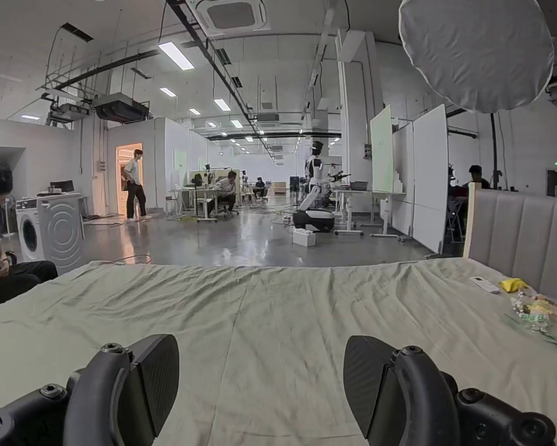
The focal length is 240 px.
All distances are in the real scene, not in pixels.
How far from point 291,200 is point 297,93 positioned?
3726 mm

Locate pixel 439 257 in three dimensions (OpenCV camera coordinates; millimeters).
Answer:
(1914, 393, 2492)

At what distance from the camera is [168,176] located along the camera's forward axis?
257.75 inches

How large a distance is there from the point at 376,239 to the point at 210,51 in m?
5.350

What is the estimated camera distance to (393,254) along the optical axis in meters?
2.834

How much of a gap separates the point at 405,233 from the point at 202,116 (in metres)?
6.991

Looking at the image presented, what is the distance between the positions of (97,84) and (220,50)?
3.708 meters

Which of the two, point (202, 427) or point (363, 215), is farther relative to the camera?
point (363, 215)

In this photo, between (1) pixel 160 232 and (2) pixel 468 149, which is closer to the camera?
(1) pixel 160 232

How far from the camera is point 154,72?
5671mm

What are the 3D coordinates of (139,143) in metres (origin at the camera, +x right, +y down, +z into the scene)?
(-4.105, -2.407, 6.291)

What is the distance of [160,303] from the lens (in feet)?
2.174

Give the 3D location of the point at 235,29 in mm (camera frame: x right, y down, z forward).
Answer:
(-603, -2935, 2915)

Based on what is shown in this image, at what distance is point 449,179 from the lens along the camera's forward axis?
2.287 meters

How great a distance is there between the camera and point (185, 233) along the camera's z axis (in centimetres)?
421.8

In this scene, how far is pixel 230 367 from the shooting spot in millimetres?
416

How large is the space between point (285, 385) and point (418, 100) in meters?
7.903

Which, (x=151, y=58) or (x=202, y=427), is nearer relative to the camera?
(x=202, y=427)

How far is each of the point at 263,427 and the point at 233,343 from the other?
0.771 feet

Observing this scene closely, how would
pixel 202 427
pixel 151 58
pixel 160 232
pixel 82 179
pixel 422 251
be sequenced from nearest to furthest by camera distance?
pixel 202 427, pixel 422 251, pixel 160 232, pixel 151 58, pixel 82 179

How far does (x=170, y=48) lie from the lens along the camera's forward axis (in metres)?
3.355

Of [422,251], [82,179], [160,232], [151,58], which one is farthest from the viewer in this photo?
[82,179]

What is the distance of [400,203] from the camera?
12.402 ft
